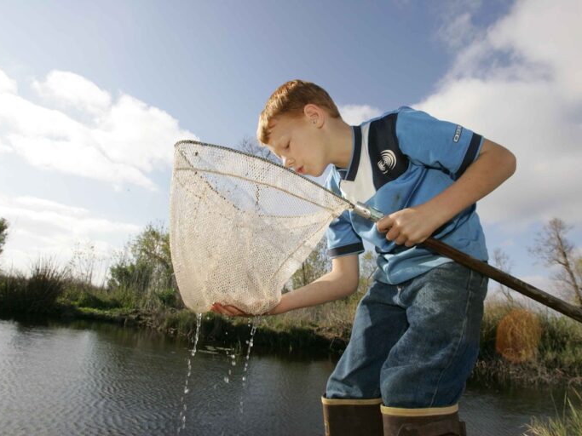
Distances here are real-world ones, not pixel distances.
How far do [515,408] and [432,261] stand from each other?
4.73 metres

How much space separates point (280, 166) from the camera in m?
1.31

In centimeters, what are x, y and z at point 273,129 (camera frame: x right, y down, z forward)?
(-6, -33, 148)

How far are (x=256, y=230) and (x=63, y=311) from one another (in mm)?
9254

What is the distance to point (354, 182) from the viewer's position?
4.34 feet

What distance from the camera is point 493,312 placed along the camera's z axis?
8.38 m

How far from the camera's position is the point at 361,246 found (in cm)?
164

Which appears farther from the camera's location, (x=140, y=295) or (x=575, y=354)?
(x=140, y=295)

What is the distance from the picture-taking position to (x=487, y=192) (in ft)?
3.66

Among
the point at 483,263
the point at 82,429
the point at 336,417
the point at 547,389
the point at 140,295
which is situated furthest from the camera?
the point at 140,295

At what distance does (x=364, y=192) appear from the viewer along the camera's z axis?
51.4 inches

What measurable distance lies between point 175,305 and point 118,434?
23.8ft

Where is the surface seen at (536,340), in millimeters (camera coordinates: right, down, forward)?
(4878, 2428, 7707)

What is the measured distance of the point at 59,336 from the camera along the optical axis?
5.99 m

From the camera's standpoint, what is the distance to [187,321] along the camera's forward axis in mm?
7826

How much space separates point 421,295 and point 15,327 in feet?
24.0

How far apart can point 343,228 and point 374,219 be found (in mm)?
471

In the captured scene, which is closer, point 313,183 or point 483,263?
point 483,263

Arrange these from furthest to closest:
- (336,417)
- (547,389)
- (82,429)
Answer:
(547,389)
(82,429)
(336,417)

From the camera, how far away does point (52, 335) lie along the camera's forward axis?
19.7ft

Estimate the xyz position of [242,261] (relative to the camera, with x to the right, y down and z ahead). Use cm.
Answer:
(-17, 16, 140)

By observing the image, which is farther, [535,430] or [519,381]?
[519,381]

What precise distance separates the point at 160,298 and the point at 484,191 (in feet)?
31.4
